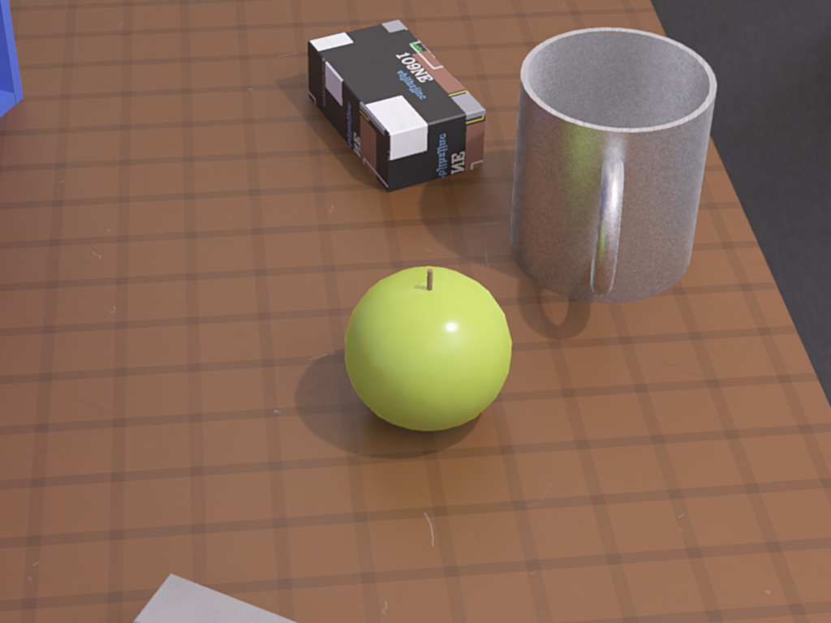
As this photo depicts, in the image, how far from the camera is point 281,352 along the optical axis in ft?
2.630

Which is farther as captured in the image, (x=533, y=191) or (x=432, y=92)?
(x=432, y=92)

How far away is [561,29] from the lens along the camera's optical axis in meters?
1.033

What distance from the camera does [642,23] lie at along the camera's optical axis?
1040mm

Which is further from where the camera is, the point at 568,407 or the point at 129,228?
the point at 129,228

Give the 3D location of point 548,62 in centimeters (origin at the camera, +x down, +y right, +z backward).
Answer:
(-12.1, 6.5, -83.5)

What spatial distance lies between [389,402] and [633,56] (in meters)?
0.233

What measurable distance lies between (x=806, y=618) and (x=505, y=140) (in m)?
0.352

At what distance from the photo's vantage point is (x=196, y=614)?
0.644m

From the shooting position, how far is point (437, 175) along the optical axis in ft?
2.982

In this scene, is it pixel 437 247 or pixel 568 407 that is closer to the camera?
pixel 568 407

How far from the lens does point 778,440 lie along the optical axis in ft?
2.500

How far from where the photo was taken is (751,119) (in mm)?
2461

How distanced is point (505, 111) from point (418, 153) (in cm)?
9.0

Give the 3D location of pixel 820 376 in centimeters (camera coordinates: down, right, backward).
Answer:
(7.8, 48.0, -203.7)

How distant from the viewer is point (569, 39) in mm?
835

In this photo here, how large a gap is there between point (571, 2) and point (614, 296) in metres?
0.292
